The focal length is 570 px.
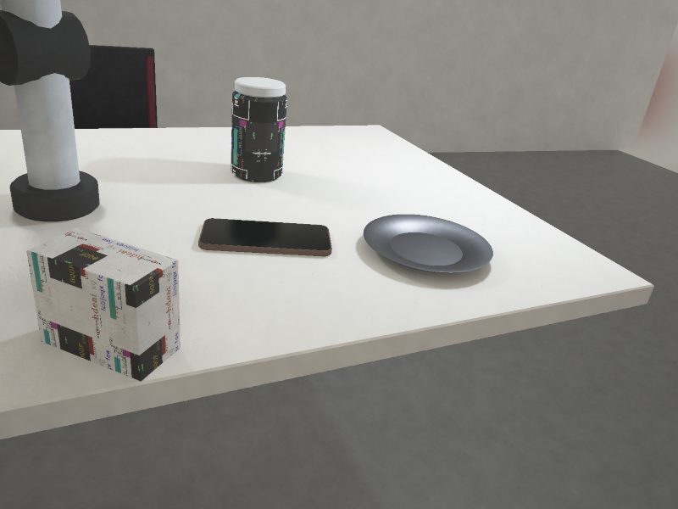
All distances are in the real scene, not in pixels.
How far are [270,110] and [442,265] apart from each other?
35.0cm

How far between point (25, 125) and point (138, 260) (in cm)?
32.3

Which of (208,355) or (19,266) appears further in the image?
(19,266)

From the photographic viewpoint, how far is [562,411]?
1.887m

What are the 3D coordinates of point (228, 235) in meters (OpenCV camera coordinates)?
(-0.134, -0.023, 0.689)

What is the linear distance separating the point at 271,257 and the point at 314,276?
2.48 inches

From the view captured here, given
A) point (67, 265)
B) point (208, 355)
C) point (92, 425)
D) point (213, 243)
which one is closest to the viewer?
point (67, 265)

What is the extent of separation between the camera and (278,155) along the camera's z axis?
87.5cm

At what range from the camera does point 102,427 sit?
161.4cm

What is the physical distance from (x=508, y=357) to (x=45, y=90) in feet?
6.109

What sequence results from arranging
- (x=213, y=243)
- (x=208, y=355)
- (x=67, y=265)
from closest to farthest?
(x=67, y=265) → (x=208, y=355) → (x=213, y=243)

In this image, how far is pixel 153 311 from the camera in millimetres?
447

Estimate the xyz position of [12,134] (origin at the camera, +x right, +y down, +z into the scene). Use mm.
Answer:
(-552, -202, 958)

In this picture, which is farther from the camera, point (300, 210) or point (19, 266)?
point (300, 210)

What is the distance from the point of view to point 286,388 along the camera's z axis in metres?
1.838

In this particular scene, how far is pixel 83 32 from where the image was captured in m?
0.643

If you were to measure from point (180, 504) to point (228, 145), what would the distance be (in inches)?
36.59

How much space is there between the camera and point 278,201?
32.38 inches

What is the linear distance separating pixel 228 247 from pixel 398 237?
8.83 inches

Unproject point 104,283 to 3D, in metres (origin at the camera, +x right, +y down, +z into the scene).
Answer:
(-0.176, 0.022, 0.427)

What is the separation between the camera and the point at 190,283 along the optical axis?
597 mm

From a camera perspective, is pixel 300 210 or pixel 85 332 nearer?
pixel 85 332

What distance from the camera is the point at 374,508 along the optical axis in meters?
1.469
